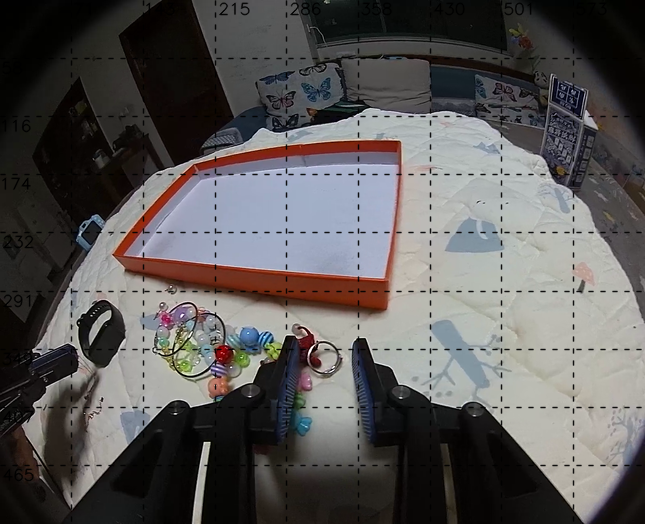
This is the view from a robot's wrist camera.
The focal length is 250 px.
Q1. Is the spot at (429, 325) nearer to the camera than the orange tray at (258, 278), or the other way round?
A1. the spot at (429, 325)

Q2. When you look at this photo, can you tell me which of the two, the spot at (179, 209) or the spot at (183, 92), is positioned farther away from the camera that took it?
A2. the spot at (183, 92)

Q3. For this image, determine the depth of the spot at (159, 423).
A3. about 56 mm

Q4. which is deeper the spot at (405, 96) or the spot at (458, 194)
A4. the spot at (405, 96)

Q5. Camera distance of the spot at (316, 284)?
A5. about 138 mm

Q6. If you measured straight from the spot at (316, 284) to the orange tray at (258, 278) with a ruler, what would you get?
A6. about 38 mm

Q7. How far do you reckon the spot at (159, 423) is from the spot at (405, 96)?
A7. about 1877 mm

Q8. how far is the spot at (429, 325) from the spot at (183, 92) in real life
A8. about 2569 mm

